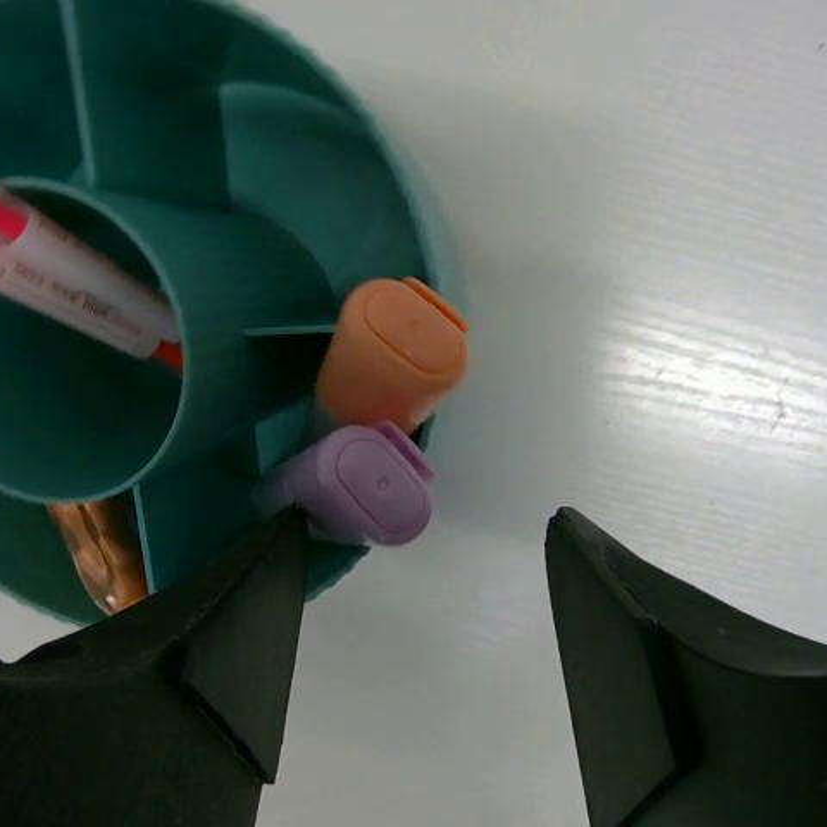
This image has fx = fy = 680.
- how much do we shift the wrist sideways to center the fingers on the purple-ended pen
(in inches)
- Left by 0.5 in
